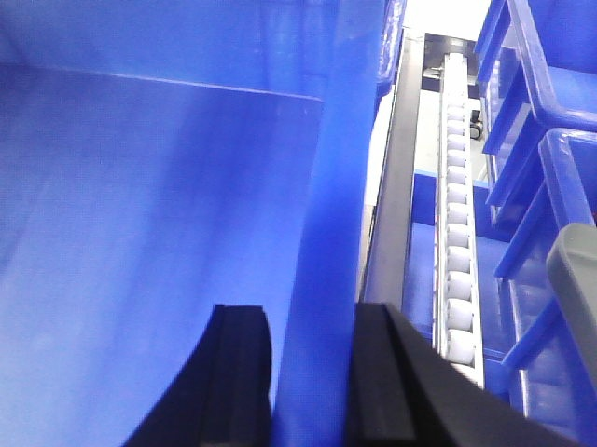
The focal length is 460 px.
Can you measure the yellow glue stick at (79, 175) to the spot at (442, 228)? This image doesn't seem to have a yellow glue stick in it.
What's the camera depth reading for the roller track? Depth: 52.8 cm.
